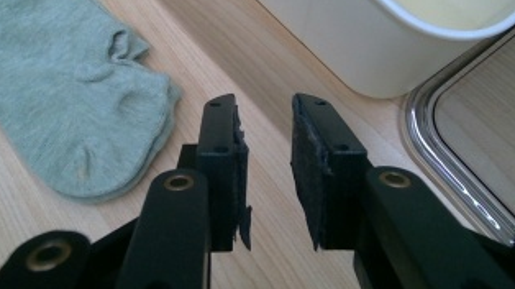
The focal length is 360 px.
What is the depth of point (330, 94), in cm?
18.8
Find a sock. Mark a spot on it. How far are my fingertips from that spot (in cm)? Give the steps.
Where the fingertips would meet: pixel (261, 125), depth ≈ 11.2 cm
Sock: pixel (81, 105), depth ≈ 18.9 cm
Forward = object depth - fingertip depth = 18.9 - 11.2 = 7.7 cm
Right of the fingertips ≈ -9.0 cm
Down from the fingertips ≈ -0.5 cm
Distance = sqrt(forward^2 + right^2 + down^2) = sqrt(7.7^2 + (-9.0)^2 + (-0.5)^2) = 11.9 cm
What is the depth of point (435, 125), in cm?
18.0
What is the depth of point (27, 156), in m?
0.18
